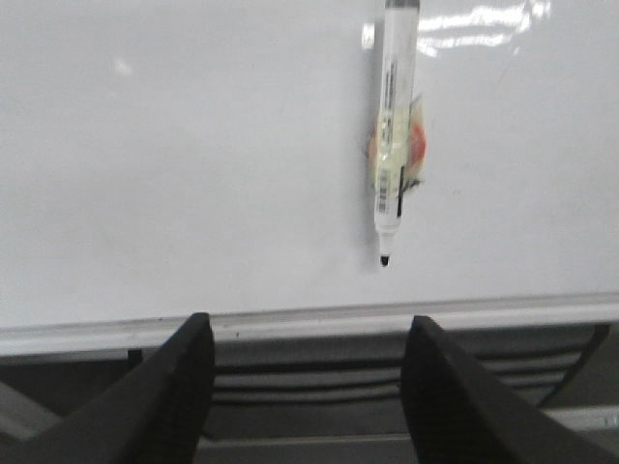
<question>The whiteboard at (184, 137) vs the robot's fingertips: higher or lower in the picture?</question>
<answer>In the picture, the whiteboard at (184, 137) appears higher than the robot's fingertips.</answer>
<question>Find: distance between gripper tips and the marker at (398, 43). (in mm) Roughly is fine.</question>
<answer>175 mm in a straight line.</answer>
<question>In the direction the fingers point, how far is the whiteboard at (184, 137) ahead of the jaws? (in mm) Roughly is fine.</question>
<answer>Approx. 163 mm.</answer>
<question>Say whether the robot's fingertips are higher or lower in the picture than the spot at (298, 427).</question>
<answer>In the picture, the robot's fingertips appear higher than the spot at (298, 427).</answer>
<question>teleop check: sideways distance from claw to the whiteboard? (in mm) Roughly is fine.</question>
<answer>Should be 66 mm left.</answer>
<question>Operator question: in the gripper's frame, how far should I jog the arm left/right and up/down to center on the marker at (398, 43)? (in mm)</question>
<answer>Shift 47 mm right and 67 mm up.</answer>
